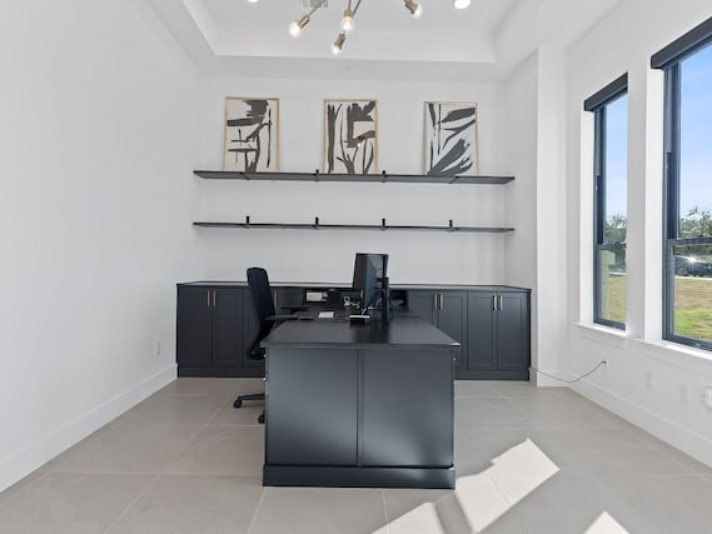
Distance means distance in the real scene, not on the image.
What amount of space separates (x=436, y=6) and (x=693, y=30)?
227cm

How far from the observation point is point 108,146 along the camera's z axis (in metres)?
3.36

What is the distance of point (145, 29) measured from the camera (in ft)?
12.8

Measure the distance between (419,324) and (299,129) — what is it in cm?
330

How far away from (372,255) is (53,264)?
6.64 feet

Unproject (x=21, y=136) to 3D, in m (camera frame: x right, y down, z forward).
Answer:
(-1.88, -0.73, 2.50)

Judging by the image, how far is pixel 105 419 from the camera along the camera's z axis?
3.34m

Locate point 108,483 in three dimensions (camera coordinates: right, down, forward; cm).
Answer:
(-137, 120, 245)

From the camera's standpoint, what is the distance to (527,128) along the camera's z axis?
4763mm

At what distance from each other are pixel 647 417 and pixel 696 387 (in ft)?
1.84

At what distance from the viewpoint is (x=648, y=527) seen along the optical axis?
204 cm

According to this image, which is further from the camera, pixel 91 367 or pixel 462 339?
pixel 462 339

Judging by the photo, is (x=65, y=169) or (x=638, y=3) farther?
(x=638, y=3)

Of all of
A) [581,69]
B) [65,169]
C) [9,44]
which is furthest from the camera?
[581,69]

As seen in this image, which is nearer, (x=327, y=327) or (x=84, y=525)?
(x=84, y=525)

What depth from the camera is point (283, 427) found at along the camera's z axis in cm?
239

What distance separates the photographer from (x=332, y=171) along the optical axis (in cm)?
532

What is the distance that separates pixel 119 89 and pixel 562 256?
430 centimetres

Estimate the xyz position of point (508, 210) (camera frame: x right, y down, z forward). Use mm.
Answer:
(1825, -673, 5251)

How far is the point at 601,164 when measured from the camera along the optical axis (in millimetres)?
4188

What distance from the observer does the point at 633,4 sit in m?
3.47

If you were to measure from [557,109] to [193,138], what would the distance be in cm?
398

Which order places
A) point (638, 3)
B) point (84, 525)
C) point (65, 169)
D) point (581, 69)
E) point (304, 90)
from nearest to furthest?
point (84, 525)
point (65, 169)
point (638, 3)
point (581, 69)
point (304, 90)
